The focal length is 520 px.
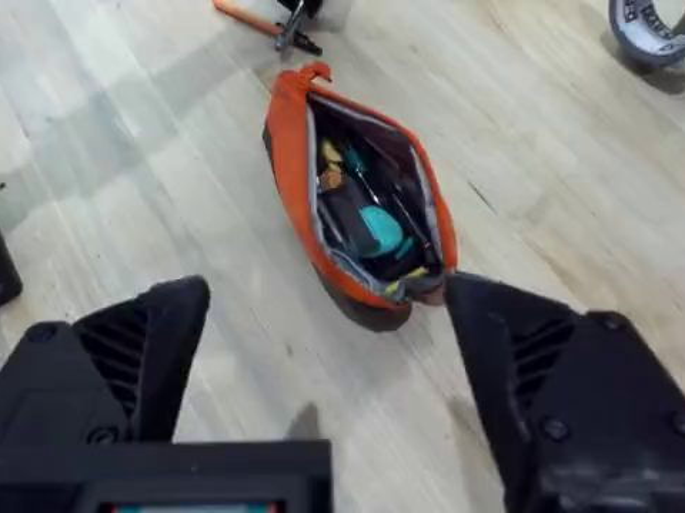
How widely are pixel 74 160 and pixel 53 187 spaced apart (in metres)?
0.03

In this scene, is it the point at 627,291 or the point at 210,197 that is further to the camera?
the point at 210,197

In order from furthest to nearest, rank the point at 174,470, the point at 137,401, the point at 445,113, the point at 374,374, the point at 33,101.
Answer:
the point at 33,101 > the point at 445,113 > the point at 374,374 > the point at 137,401 > the point at 174,470

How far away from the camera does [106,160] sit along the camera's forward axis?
0.50 metres

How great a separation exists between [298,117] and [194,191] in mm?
132

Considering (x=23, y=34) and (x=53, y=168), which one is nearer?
(x=53, y=168)

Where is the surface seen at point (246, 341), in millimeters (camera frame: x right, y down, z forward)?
(-78, 69, 422)

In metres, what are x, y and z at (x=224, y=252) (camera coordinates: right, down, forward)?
(-0.103, -0.003, 0.453)

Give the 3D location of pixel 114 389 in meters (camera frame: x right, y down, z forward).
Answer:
(-0.054, 0.032, 0.123)

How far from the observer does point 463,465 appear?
37.8 cm

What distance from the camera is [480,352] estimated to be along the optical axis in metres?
0.14

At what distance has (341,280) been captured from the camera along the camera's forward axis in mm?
354

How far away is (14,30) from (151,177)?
0.28 metres

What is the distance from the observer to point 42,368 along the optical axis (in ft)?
0.42

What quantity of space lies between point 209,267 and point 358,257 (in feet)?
0.44

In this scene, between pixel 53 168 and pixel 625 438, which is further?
pixel 53 168

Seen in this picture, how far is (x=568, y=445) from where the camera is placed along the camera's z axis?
10.2cm

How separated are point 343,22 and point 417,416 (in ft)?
1.31

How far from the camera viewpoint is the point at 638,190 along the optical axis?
45.0 cm

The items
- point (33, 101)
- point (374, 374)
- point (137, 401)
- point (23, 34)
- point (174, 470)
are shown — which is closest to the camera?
point (174, 470)

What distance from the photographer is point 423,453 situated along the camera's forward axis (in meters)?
0.38

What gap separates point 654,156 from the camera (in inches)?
18.18

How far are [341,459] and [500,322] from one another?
0.28m
